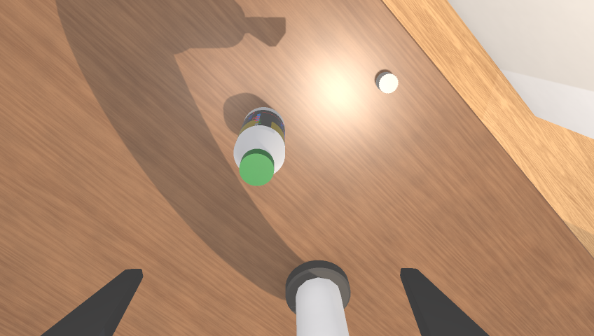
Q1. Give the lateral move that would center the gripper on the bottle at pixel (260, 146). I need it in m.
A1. left by 0.021 m

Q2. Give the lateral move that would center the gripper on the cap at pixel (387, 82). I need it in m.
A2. right by 0.111 m

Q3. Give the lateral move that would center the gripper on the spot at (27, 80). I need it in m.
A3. left by 0.289 m

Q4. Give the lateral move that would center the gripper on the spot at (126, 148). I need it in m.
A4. left by 0.193 m

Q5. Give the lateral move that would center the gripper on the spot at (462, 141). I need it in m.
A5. right by 0.214 m

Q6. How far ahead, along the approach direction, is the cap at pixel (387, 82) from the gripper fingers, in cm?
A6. 30.4 cm

